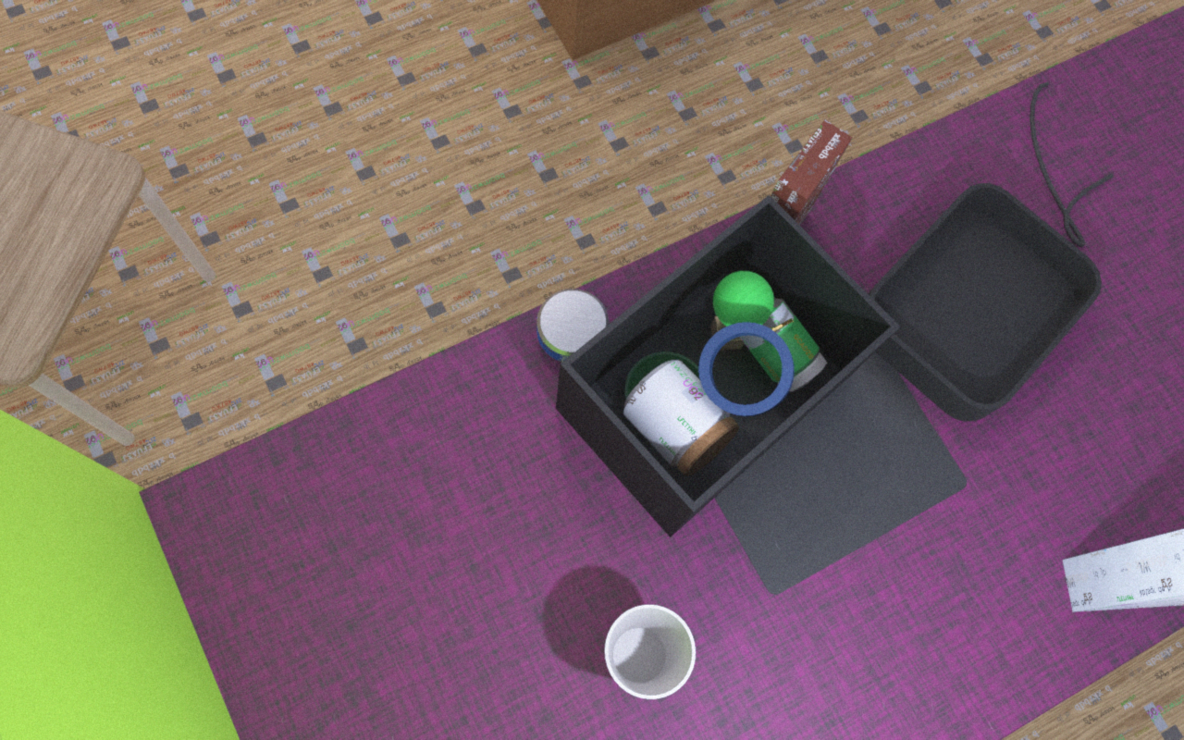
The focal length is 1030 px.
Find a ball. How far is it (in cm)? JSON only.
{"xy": [743, 299], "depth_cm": 110.5}
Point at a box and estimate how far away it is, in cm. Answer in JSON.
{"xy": [810, 171], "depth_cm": 111.0}
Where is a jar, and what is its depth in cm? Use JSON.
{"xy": [795, 343], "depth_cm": 116.0}
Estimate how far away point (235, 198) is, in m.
2.249
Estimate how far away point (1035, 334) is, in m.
1.269
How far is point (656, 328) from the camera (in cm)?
122.1
